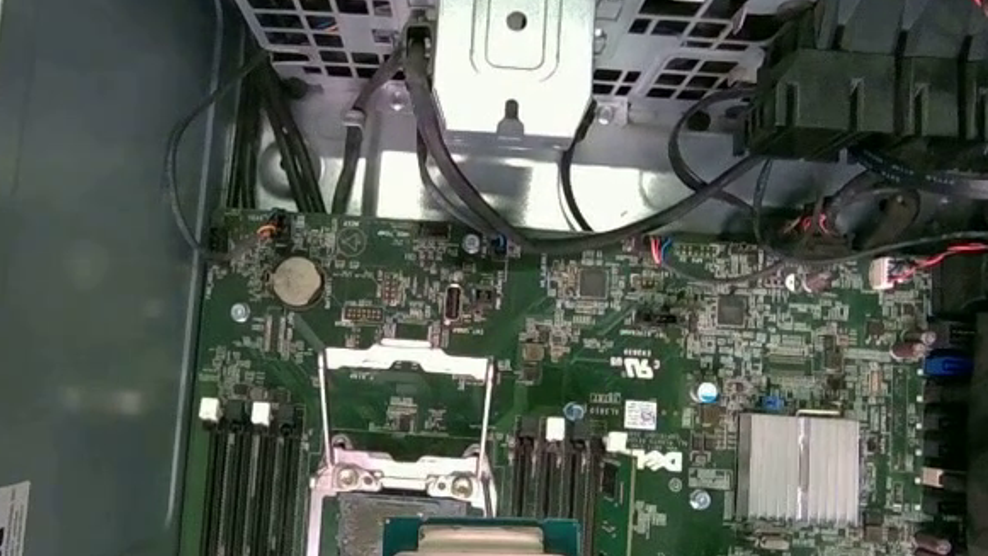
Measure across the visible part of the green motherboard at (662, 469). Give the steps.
True size ≈ 29.9 cm
Edges: (190, 438), (918, 487)
Size in the image = √((918 − 190)² + (487 − 438)²) = 730 px
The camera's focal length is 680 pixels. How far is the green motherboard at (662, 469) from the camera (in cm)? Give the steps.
Depth = focal length × true size ÷ size in the image = 680 × 29.9 ÷ 730 = 27.9 cm
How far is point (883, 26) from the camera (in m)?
0.21
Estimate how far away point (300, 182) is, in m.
0.30
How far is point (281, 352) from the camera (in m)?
0.28
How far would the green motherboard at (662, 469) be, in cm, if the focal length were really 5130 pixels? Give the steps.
Depth = focal length × true size ÷ size in the image = 5130 × 29.9 ÷ 730 = 210.1 cm
